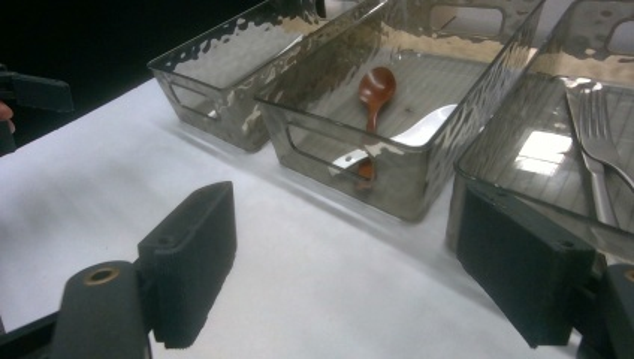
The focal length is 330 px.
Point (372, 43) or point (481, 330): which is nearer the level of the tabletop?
Point (481, 330)
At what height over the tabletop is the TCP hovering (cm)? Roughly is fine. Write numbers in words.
Twelve centimetres
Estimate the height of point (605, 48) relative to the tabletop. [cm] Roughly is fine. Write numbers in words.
Four centimetres
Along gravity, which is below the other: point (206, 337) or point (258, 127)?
Point (206, 337)
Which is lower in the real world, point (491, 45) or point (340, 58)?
Point (491, 45)
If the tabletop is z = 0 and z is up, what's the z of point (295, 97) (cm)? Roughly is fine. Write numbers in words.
Five centimetres
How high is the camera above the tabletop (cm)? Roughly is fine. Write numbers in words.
Twenty-one centimetres
